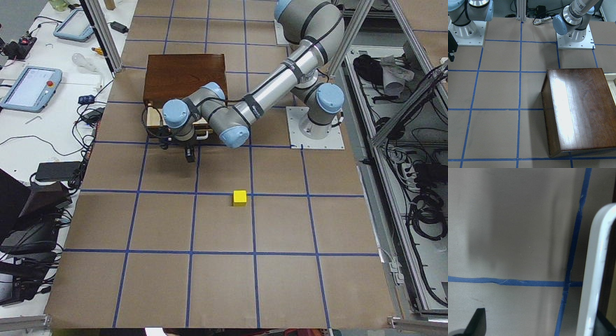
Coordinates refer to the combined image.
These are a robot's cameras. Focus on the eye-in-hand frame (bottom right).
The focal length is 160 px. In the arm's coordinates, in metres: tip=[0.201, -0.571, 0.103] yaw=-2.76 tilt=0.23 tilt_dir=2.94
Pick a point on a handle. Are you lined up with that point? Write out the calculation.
Handle: at (594, 273)
Where the gripper would land: (516, 272)
Gap right in the picture ~ 0.056 m
Gap up in the picture ~ 0.039 m
Picture right, in the arm's axes = (cos(yaw), sin(yaw)) = (cos(-2.76), sin(-2.76)) = (-0.928, -0.372)
Picture up, in the arm's axes = (-sin(yaw), cos(yaw)) = (0.372, -0.928)
Move = gap right * picture right + gap up * picture up = 0.056 * (-0.928, -0.372) + 0.039 * (0.372, -0.928) = (-0.037, -0.057) m
Goal = tip + move = (0.201, -0.571) + (-0.037, -0.057) = (0.164, -0.628) m
Length of the move = sqrt((-0.037)**2 + (-0.057)**2) = 0.068 m
Lined up (within 0.02 m)? 0.068 >= 0.02, so no
